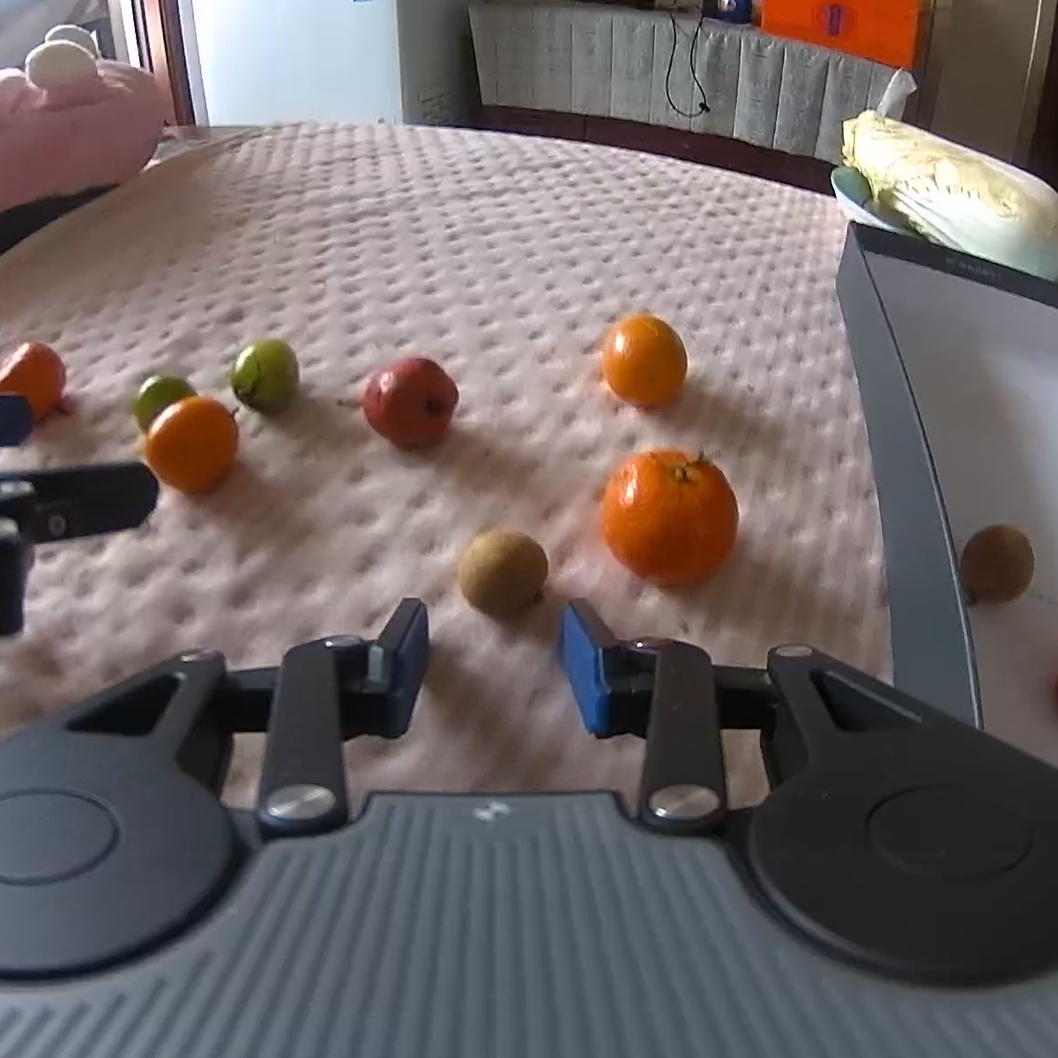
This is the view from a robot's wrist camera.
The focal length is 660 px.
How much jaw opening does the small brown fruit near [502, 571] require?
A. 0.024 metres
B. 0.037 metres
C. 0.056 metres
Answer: A.
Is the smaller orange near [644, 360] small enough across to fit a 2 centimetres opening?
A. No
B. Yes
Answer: A.
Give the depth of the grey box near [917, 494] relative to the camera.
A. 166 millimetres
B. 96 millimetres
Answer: A.
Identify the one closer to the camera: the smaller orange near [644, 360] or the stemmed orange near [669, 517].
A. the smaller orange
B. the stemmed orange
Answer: B.
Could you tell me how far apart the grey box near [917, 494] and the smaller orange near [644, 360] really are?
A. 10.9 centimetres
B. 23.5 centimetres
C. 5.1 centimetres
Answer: A.
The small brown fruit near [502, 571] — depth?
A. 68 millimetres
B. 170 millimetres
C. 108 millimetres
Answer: B.
